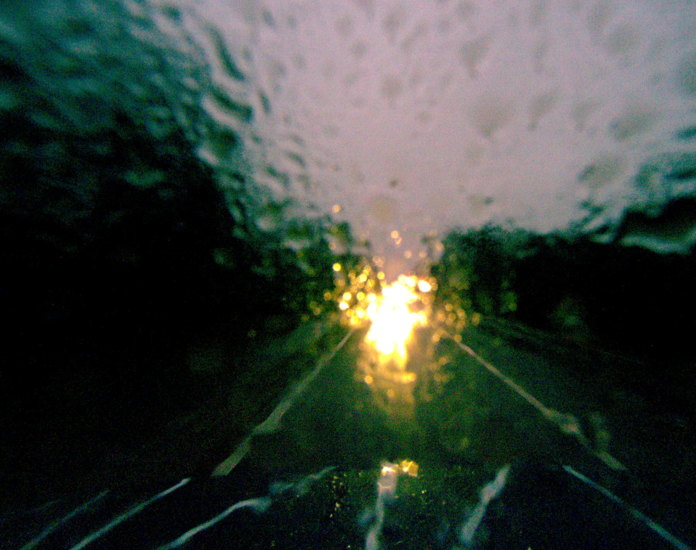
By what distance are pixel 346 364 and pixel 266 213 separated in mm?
24342

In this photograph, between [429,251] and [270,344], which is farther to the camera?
[429,251]

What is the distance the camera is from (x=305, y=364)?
28.0ft

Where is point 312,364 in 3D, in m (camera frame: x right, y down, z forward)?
(-0.84, 2.16, 8.30)

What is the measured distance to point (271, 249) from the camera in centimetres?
2939

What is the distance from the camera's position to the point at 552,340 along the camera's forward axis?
432 inches

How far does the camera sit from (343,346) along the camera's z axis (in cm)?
1049

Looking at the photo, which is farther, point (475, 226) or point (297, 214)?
point (475, 226)

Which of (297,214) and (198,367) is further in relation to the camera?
(297,214)

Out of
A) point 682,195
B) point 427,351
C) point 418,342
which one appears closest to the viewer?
point 427,351

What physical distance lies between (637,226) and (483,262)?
126 ft

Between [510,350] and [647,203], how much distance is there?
56891mm

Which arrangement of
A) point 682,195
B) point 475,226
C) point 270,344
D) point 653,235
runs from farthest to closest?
point 475,226 → point 682,195 → point 653,235 → point 270,344

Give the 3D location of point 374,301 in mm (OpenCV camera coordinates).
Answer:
(3474, 3503, 44544)

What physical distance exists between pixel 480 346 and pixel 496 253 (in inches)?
2032

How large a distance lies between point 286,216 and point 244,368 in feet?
74.8

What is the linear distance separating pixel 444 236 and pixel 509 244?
20310 millimetres

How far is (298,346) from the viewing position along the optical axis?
11998 millimetres

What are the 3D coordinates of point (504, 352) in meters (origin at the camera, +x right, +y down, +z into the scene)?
(4.16, 2.06, 8.59)

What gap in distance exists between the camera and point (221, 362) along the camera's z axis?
32.1 feet

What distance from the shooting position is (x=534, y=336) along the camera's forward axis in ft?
37.3

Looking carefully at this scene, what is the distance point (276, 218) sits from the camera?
29.0m

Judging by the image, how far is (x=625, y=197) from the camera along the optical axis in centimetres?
4001
